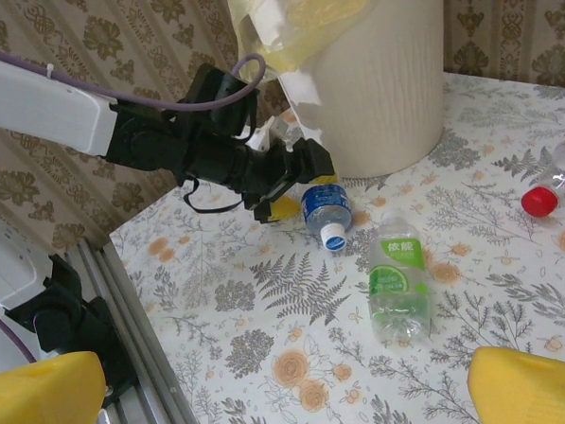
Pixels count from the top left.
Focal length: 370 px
**Tell me the gap between the fingertips and the blue label seen at (324, 194). Roughly is fine.**
My estimate: 412 mm.

**Tell me the gap between the fingertips and the red cap. Roughly is fine.**
My estimate: 418 mm.

**Tell me the gap between the fingertips and the green label seen at (404, 251). Roughly is fine.**
My estimate: 325 mm.

